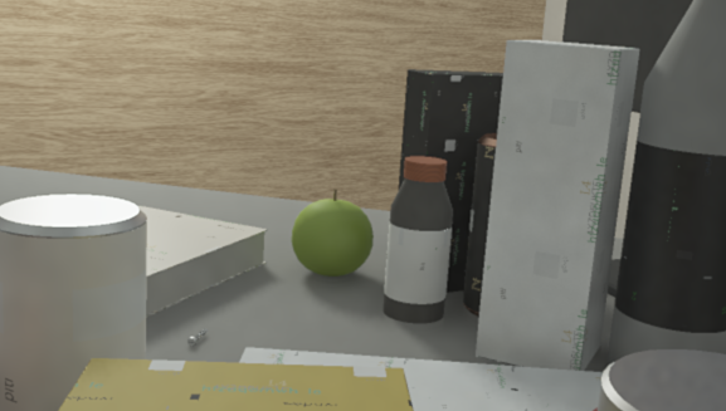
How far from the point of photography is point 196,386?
33.3 cm

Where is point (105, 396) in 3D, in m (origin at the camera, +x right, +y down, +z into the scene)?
(-0.094, 0.070, 0.320)

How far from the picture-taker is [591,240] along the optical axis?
0.52 meters

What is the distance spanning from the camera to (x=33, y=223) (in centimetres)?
40.5

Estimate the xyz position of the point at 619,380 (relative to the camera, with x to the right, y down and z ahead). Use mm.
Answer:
(84, 57, 280)

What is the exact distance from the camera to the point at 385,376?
352 millimetres

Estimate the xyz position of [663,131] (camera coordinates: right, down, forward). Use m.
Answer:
(0.180, -0.044, 0.509)

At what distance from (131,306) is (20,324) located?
0.05m

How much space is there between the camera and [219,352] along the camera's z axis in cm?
54.9

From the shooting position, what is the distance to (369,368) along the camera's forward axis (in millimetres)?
359

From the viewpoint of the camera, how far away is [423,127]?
656 millimetres

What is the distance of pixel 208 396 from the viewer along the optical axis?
32.5 cm

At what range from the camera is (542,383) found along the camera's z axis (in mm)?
507
